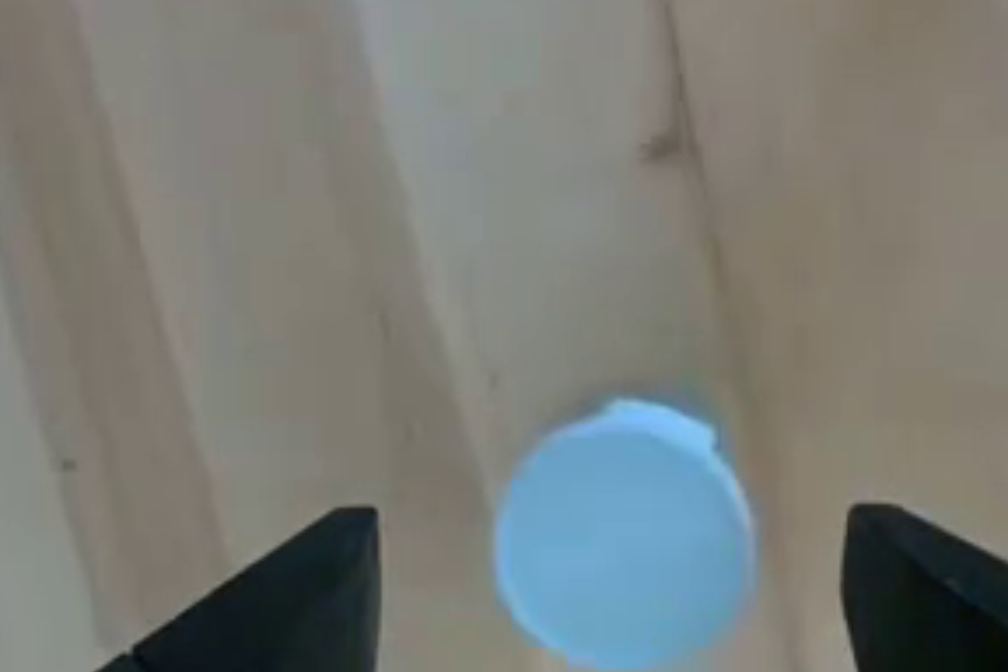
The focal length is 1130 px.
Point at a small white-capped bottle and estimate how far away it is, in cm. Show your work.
Location: (621, 537)
Edge pixels: (495, 535), (754, 535)
Apparent size = 754 − 495 = 259 px
Actual size ≈ 2.7 cm
Depth = focal length × actual size ÷ apparent size = 1130 × 2.7 ÷ 259 = 11.8 cm
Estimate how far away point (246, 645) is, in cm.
7.4
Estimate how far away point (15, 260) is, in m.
0.19
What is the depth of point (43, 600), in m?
0.20
